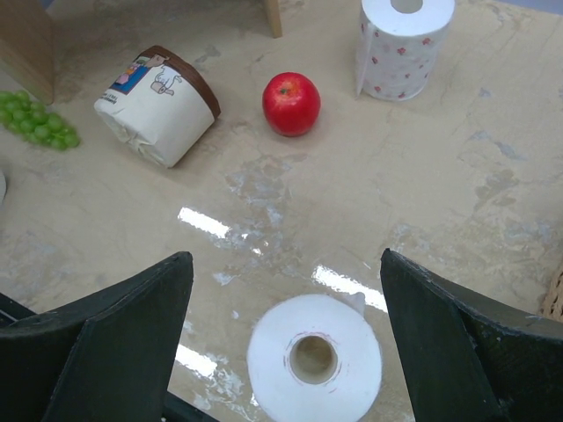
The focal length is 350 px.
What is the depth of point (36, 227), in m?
0.479
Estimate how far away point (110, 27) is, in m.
0.598
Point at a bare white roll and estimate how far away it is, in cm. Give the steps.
Pixel: (313, 358)
Opposite edges: (247, 358), (380, 358)
Apparent span = 380 - 247 = 133 px
Physical span ≈ 10.8 cm
Depth = focal length × physical span / apparent span = 350 × 10.8 / 133 = 28.4 cm
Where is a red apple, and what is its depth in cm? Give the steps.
Pixel: (290, 97)
Opposite edges: (291, 72), (291, 135)
Apparent span = 135 - 72 = 63 px
Physical span ≈ 7.8 cm
Depth = focal length × physical span / apparent span = 350 × 7.8 / 63 = 43.3 cm
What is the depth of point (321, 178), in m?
0.461
